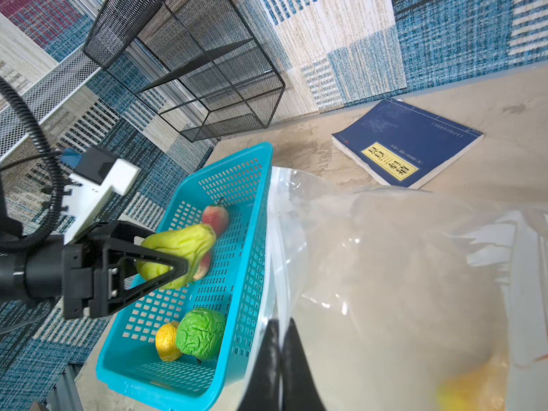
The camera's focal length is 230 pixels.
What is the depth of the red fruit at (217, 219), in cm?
46.8
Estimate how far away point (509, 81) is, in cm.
33.1
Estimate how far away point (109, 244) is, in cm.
21.0
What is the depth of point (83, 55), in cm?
54.6
